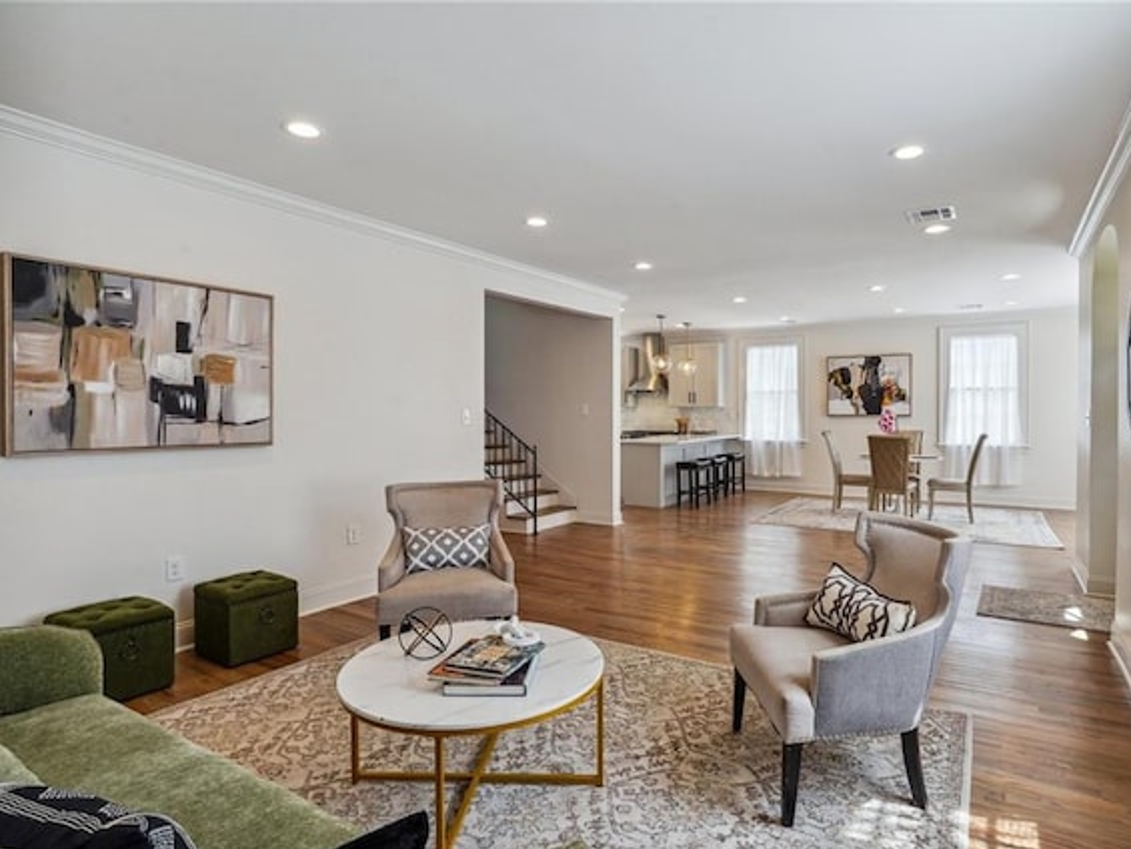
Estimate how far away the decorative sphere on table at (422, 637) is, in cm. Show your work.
Edge pixels: (398, 633), (452, 633)
Physical span ~ 20.0 cm
Span in pixels = 452 - 398 = 54 px
Focal length ~ 650 px
Depth = focal length * physical span / span in pixels = 650 * 20.0 / 54 = 240.7 cm
